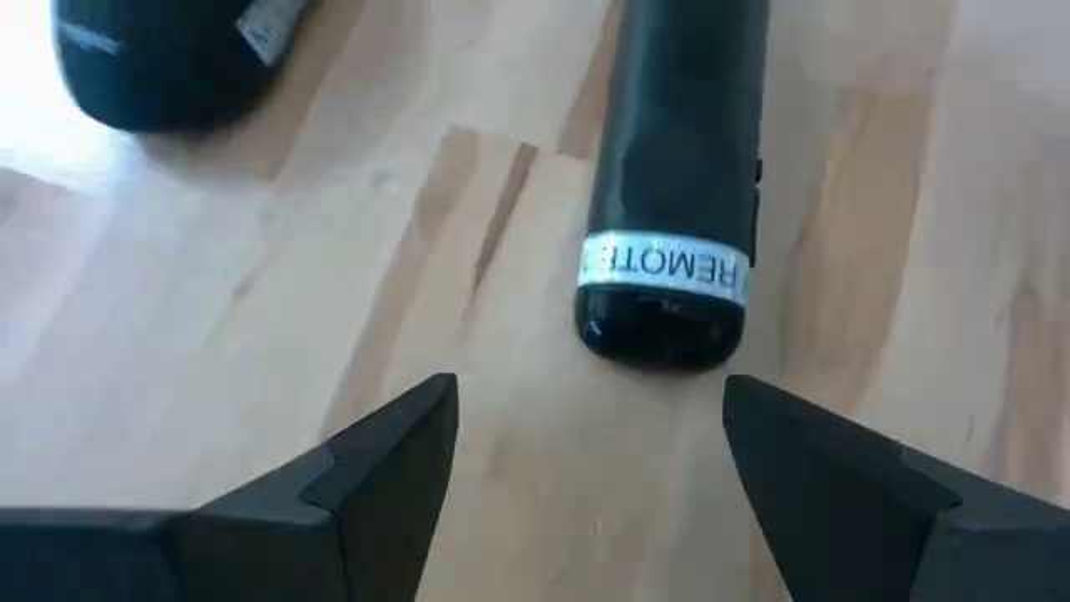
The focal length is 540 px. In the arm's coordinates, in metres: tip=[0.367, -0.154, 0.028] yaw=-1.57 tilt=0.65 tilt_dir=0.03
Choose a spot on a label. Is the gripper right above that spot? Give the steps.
Label: pixel (656, 260)
Spot straight below the gripper: (580, 417)
Offset right in the image ~ 0.018 m
Offset up in the image ~ 0.035 m
Image right, in the arm's axes = (cos(yaw), sin(yaw)) = (cos(-1.57), sin(-1.57)) = (0.001, -1.000)
Image up, in the arm's axes = (-sin(yaw), cos(yaw)) = (1.000, 0.001)
Move = offset right * image right + offset up * image up = 0.018 * (0.001, -1.000) + 0.035 * (1.000, 0.001) = (0.035, -0.018) m
Target = tip + move = (0.367, -0.154) + (0.035, -0.018) = (0.402, -0.172) m
Distance to move = sqrt(0.035**2 + (-0.018)**2) = 0.039 m
Lined up (within 0.02 m)? 0.039 >= 0.02, so no
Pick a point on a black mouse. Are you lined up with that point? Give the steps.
Black mouse: pixel (173, 61)
Spot straight below the gripper: (580, 417)
Offset right in the image ~ -0.110 m
Offset up in the image ~ 0.093 m
Image right, in the arm's axes = (cos(yaw), sin(yaw)) = (cos(-1.57), sin(-1.57)) = (0.001, -1.000)
Image up, in the arm's axes = (-sin(yaw), cos(yaw)) = (1.000, 0.001)
Move = offset right * image right + offset up * image up = -0.110 * (0.001, -1.000) + 0.093 * (1.000, 0.001) = (0.093, 0.110) m
Target = tip + move = (0.367, -0.154) + (0.093, 0.110) = (0.460, -0.044) m
Distance to move = sqrt(0.093**2 + 0.110**2) = 0.144 m
Lined up (within 0.02 m)? 0.144 >= 0.02, so no
